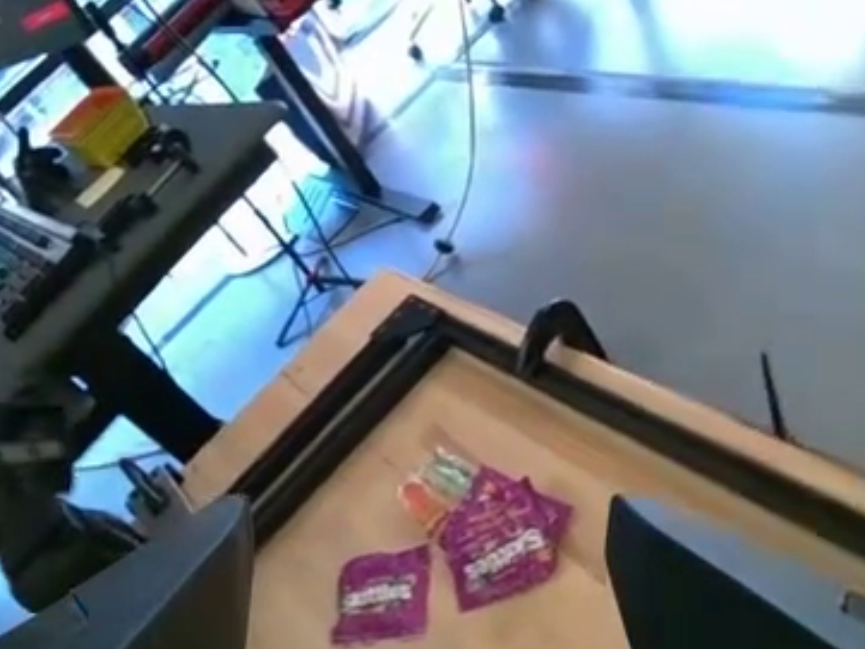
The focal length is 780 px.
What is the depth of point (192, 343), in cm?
282.2
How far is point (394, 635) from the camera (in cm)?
56.0
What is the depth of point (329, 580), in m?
0.628
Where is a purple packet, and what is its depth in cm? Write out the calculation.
Location: (386, 580)
Endpoints: (380, 554), (380, 640)
Span in the image = 640 - 554 = 86 px
Real span ≈ 6.8 cm
Distance from the camera = focal length * real span / span in the image = 780 * 6.8 / 86 = 61.7 cm
